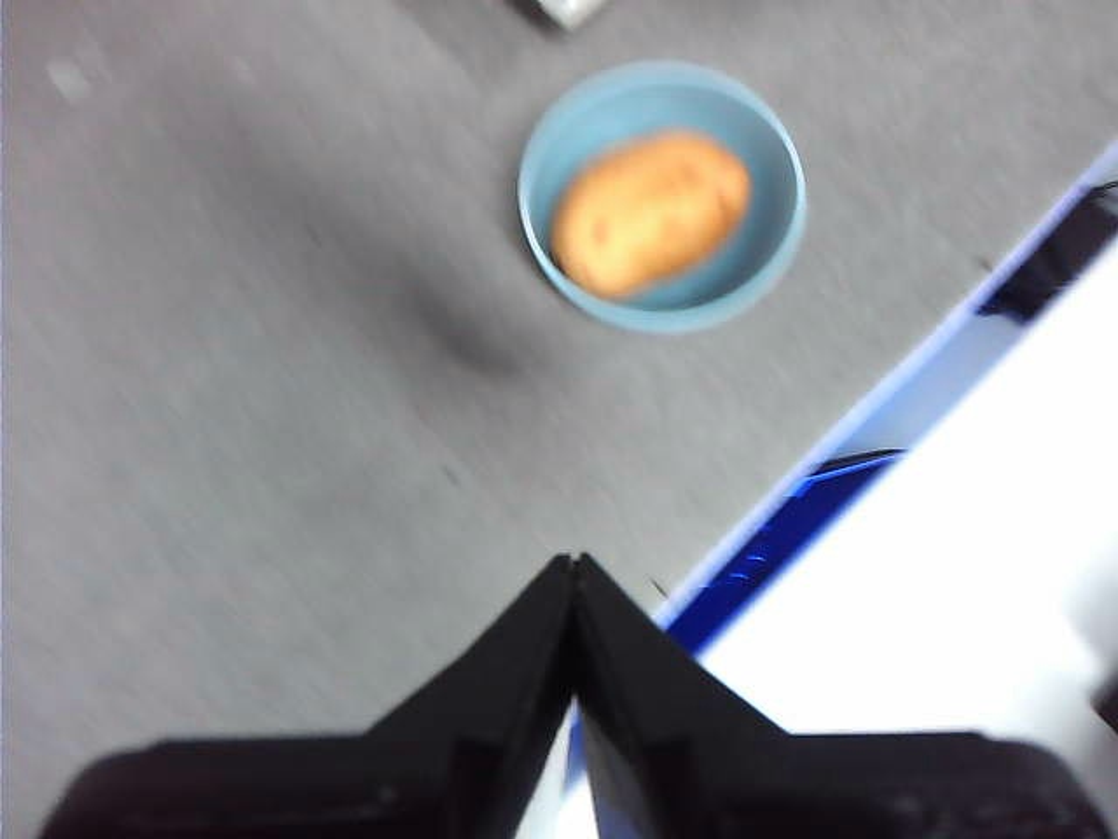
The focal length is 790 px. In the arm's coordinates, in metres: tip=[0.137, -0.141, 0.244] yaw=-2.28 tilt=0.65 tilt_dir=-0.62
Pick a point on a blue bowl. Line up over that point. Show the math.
Blue bowl: at (622, 104)
Going straight down, the gripper lands at: (613, 641)
Error right in the picture ~ 0.011 m
Error up in the picture ~ 0.232 m
Picture right, in the arm's axes = (cos(yaw), sin(yaw)) = (cos(-2.28), sin(-2.28)) = (-0.651, -0.759)
Picture up, in the arm's axes = (-sin(yaw), cos(yaw)) = (0.759, -0.651)
Move = error right * picture right + error up * picture up = 0.011 * (-0.651, -0.759) + 0.232 * (0.759, -0.651) = (0.169, -0.159) m
New position = tip + move = (0.137, -0.141) + (0.169, -0.159) = (0.306, -0.300) m
Distance to move = sqrt(0.169**2 + (-0.159)**2) = 0.232 m
Lined up already (within 0.02 m)? 0.232 >= 0.02, so no
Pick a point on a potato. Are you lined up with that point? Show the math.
Potato: at (661, 200)
Going straight down, the gripper lands at: (613, 641)
Error right in the picture ~ 0.026 m
Error up in the picture ~ 0.186 m
Picture right, in the arm's axes = (cos(yaw), sin(yaw)) = (cos(-2.28), sin(-2.28)) = (-0.651, -0.759)
Picture up, in the arm's axes = (-sin(yaw), cos(yaw)) = (0.759, -0.651)
Move = error right * picture right + error up * picture up = 0.026 * (-0.651, -0.759) + 0.186 * (0.759, -0.651) = (0.124, -0.141) m
New position = tip + move = (0.137, -0.141) + (0.124, -0.141) = (0.261, -0.282) m
Distance to move = sqrt(0.124**2 + (-0.141)**2) = 0.188 m
Lined up (within 0.02 m)? 0.188 >= 0.02, so no
